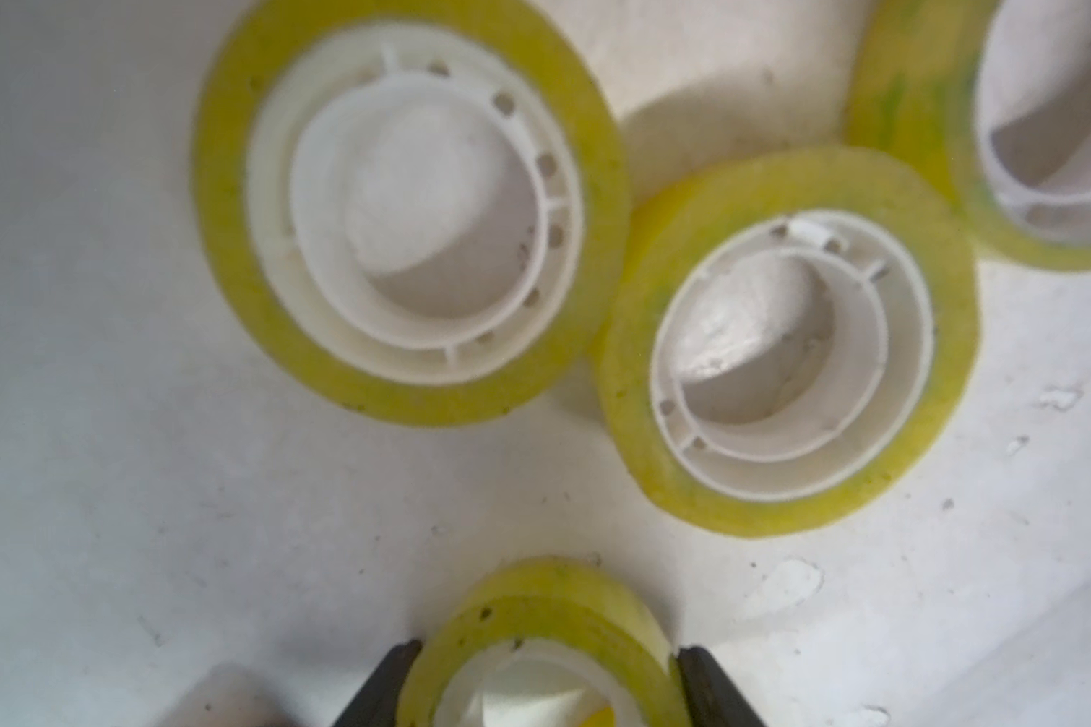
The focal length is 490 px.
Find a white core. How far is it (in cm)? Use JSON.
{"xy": [793, 348], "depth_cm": 7.9}
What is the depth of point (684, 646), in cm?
10.2
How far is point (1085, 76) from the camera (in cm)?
6.4
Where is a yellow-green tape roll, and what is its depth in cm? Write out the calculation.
Pixel: (365, 59)
Edges: (194, 198), (629, 198)
Size in pixels = 629 - 194 = 435 px
Actual size ≈ 4.7 cm
Distance from the camera = focal length × actual size / size in pixels = 490 × 4.7 / 435 = 5.3 cm
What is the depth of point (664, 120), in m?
0.067
